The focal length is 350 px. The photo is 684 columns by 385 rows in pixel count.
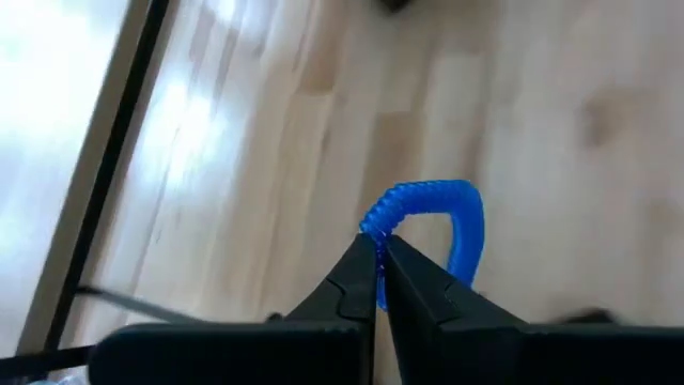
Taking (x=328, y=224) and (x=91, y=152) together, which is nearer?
(x=328, y=224)

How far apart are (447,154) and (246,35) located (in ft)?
0.843

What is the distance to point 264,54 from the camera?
349 millimetres

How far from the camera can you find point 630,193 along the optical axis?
19.7 centimetres

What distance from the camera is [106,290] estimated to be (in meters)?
0.362

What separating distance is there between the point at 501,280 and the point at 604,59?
0.156 m

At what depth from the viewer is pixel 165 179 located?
366 mm

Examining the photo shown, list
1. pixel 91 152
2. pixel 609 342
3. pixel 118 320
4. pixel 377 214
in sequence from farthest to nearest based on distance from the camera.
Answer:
pixel 91 152 > pixel 118 320 > pixel 377 214 > pixel 609 342

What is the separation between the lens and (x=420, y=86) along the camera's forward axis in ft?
0.881

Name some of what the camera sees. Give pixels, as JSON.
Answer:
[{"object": "blue band", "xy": [464, 218]}]

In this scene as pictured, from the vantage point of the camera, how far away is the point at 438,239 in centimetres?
23.5

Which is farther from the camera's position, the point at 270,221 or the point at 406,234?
the point at 270,221

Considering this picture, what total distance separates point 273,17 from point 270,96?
3.67 inches

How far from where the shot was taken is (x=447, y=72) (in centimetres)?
26.2

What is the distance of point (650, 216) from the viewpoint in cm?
19.1

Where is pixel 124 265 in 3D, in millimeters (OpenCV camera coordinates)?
(-230, 74, 360)

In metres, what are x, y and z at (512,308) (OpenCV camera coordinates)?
(0.101, 0.068, 0.208)

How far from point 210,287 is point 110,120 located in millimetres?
276
